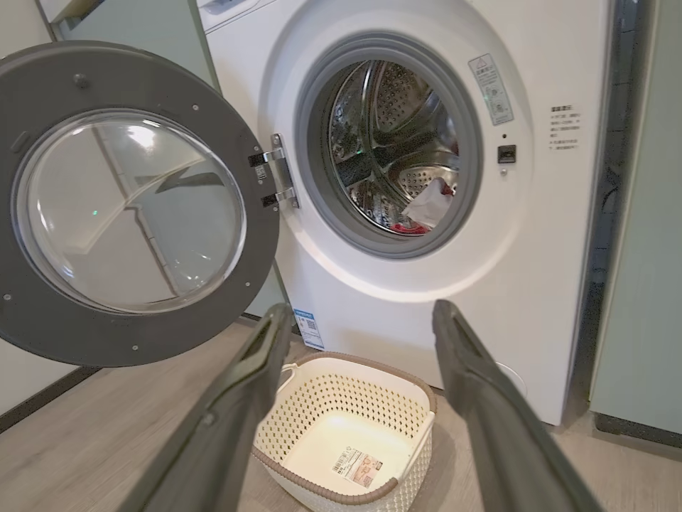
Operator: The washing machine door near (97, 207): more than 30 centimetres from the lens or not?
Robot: Yes
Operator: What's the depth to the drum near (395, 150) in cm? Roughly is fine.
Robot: Approximately 85 centimetres
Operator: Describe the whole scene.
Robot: A white front-loading washing machine stands between pale green panels with its round door swung open to the left, and some white and red items lie in its drum. A cream perforated basket with a label inside sits on the wood-look floor in front of it. Two dark gripper fingers reach in from the bottom of the view.
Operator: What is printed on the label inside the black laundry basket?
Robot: The basket is cream-coloured with a brownish rim, not black.
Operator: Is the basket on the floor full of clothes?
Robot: No, there are no clothes in it.
